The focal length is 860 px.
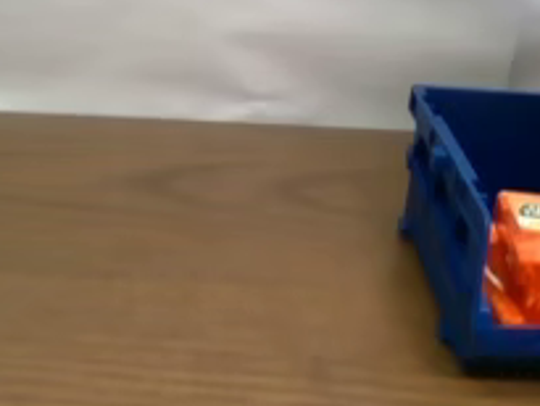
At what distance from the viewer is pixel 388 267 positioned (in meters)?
0.481

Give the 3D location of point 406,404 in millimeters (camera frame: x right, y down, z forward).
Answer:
(61, 90, 382)

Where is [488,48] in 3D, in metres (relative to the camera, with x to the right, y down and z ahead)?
(0.155, -0.109, 0.623)

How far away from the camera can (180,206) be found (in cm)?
52.4

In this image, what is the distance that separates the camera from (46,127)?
60.7 centimetres

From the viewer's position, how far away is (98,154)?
579 mm

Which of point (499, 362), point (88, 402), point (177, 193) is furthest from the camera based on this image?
point (177, 193)

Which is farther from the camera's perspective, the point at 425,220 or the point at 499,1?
the point at 499,1

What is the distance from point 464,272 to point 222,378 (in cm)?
12.0

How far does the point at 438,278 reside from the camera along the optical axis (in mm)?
441

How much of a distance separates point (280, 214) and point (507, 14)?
0.228 m

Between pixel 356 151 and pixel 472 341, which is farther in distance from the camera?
pixel 356 151

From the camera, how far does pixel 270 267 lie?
47.1 cm

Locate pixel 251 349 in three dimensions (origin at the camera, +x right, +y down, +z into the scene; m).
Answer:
(-0.009, 0.070, 0.408)

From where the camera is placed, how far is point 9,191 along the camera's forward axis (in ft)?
1.719

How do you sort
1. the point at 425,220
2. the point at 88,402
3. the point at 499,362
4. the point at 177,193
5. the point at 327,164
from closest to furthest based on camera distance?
the point at 88,402 < the point at 499,362 < the point at 425,220 < the point at 177,193 < the point at 327,164

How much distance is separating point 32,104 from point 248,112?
160mm

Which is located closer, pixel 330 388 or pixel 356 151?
pixel 330 388

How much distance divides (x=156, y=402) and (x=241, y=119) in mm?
311

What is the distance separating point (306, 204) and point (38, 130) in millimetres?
207

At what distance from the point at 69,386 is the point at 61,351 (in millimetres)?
25

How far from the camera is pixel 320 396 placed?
0.382m

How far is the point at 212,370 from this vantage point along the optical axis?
391 mm
